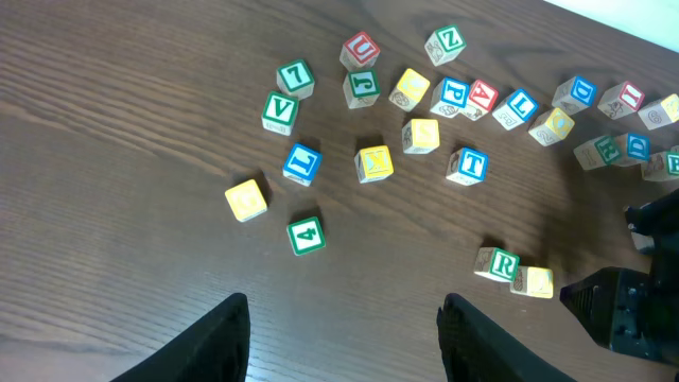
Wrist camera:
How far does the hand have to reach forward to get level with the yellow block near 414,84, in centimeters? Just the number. 31.5
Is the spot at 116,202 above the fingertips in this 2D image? yes
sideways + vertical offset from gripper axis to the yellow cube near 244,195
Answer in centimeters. left 9.1; down 7.4
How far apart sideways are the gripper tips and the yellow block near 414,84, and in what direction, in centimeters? right 7.8
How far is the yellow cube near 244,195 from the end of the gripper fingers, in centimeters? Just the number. 24.7
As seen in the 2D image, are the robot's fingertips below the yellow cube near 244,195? yes
